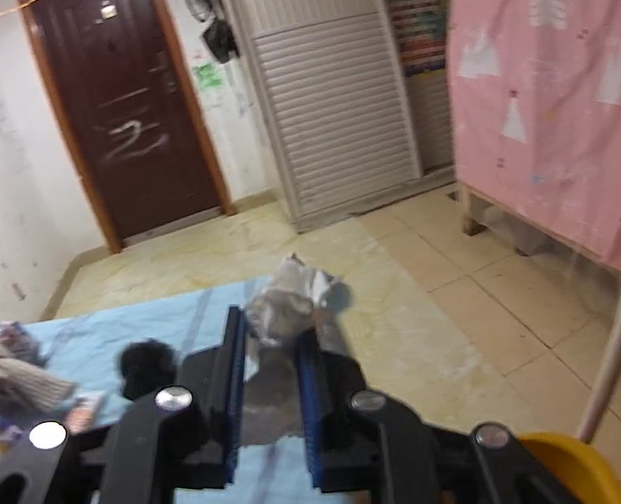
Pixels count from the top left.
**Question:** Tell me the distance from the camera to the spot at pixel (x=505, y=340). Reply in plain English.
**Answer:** About 1189 mm.

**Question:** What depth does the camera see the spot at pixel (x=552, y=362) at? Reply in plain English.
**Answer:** It's 1048 mm away.

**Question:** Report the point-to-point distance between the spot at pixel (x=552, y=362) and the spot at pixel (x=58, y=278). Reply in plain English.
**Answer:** 2591 mm

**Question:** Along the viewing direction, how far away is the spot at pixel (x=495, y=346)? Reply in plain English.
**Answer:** Roughly 1183 mm.

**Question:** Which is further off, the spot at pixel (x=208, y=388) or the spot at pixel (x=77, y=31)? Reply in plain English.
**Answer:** The spot at pixel (x=77, y=31), it's more distant.

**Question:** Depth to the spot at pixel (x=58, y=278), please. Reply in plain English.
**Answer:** That's 2204 mm.

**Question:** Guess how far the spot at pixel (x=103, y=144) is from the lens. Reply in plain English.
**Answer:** 2295 mm, roughly.

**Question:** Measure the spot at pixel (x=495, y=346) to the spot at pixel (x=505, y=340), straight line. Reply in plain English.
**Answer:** Roughly 42 mm in a straight line.

